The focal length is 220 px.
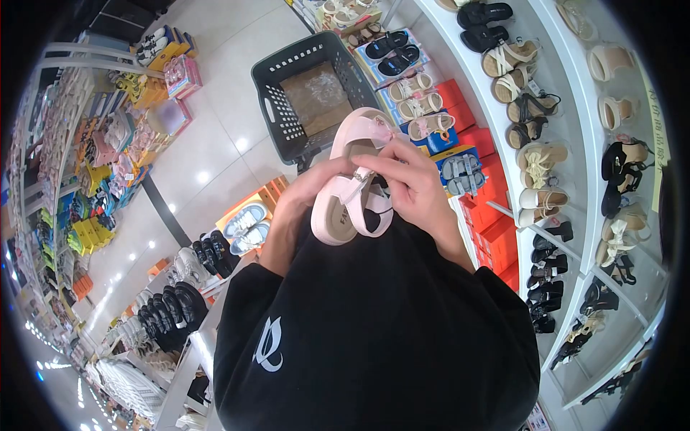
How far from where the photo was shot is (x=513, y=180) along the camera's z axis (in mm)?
626

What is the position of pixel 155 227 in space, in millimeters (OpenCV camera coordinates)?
(-1539, 116, 1394)

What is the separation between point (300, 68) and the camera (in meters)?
0.921

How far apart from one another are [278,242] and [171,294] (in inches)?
24.00

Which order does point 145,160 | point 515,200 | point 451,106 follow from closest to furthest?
point 515,200
point 451,106
point 145,160

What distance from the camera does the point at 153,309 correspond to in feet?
1.983

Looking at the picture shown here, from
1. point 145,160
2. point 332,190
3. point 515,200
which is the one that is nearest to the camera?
point 332,190

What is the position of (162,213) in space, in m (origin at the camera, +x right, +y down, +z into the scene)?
(-1.350, 0.000, 1.314)

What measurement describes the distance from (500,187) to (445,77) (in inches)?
28.13

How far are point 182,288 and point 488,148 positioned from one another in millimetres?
1599

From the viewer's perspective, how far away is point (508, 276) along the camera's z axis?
111.3cm

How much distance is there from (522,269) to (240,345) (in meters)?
1.179

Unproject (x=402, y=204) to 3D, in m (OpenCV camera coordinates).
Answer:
(0.074, -0.010, 0.245)

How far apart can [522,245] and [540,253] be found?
144 mm

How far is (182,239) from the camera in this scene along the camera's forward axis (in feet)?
4.583

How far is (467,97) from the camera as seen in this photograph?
0.973 meters

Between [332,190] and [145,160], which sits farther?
[145,160]

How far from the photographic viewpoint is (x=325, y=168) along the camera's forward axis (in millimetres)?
274

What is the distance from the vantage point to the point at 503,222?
99.9 cm

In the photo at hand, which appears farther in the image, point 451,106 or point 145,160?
point 145,160

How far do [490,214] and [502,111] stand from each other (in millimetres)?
735

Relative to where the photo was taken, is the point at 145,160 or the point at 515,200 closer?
the point at 515,200

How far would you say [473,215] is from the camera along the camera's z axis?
3.778 ft
